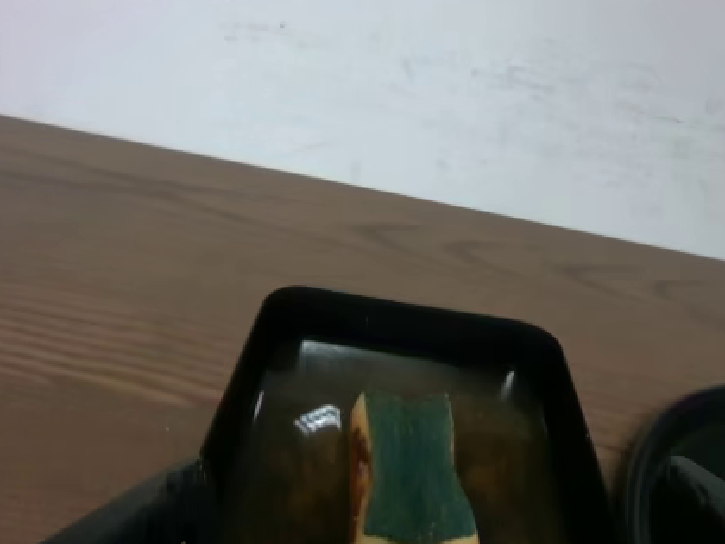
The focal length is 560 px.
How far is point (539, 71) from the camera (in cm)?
53.6
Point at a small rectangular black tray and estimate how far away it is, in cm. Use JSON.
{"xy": [230, 527], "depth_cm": 25.1}
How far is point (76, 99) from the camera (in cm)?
56.5
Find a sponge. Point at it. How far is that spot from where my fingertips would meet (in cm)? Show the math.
Where the fingertips would meet: pixel (430, 485), depth ≈ 9.5 cm
Sponge: pixel (415, 529), depth ≈ 23.9 cm
Ahead = object depth - fingertip depth = 23.9 - 9.5 = 14.4 cm
Right of the fingertips ≈ -0.8 cm
Down from the fingertips ≈ 6.9 cm
Straight-line distance = sqrt(ahead^2 + right^2 + down^2) = sqrt(14.4^2 + (-0.8)^2 + 6.9^2) = 16.0 cm
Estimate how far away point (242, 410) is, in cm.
29.9
